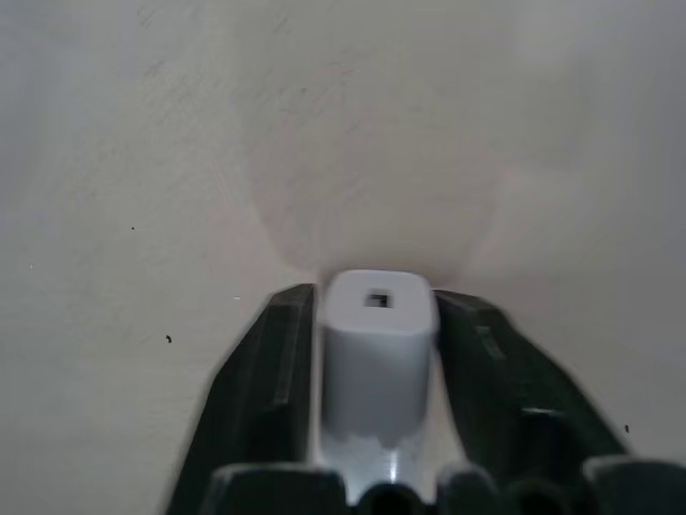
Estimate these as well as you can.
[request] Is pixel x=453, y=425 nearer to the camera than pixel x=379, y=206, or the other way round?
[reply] pixel x=453, y=425
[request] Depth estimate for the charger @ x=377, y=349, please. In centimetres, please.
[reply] 8.1 centimeters
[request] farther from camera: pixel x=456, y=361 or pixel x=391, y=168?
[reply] pixel x=391, y=168
